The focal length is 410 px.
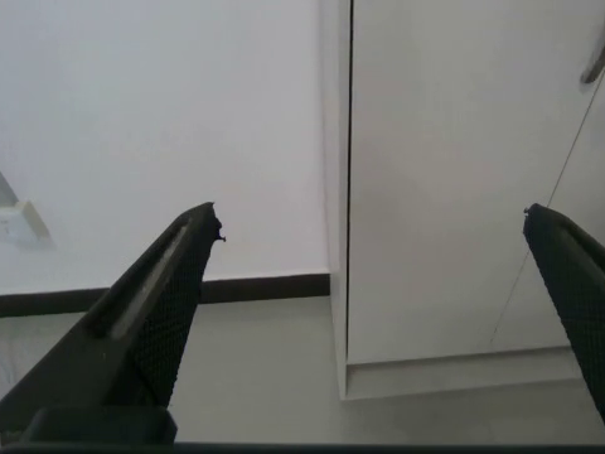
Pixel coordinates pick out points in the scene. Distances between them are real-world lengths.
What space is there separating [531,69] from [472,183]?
11.6 cm

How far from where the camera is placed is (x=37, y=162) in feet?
2.11

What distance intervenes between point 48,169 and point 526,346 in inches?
30.81

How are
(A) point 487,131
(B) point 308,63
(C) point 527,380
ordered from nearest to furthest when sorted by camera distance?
(A) point 487,131, (B) point 308,63, (C) point 527,380

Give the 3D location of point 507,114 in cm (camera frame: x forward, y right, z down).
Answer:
(35.6, 18.4, -10.2)

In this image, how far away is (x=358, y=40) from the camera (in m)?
0.31

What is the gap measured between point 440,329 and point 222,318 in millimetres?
427

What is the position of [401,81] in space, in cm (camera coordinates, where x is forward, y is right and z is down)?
(33.3, 8.1, -12.0)

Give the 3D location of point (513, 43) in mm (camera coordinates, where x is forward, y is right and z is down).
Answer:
(318, 170, -148)

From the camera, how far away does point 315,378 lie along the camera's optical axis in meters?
0.73

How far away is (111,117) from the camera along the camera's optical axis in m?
0.60

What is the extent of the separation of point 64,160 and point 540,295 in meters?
0.70

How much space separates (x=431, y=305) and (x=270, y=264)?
34.2cm

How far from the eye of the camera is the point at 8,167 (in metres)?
0.65

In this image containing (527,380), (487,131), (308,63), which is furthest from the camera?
(527,380)

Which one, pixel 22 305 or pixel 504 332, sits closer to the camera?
pixel 504 332

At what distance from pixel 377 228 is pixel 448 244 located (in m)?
0.09

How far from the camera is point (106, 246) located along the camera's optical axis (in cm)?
74.2

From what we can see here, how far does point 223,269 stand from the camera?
787mm

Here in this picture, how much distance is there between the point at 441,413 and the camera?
0.68 metres

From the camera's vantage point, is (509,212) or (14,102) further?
(14,102)

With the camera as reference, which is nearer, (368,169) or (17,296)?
(368,169)

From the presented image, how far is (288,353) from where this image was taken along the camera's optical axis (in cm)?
76.1
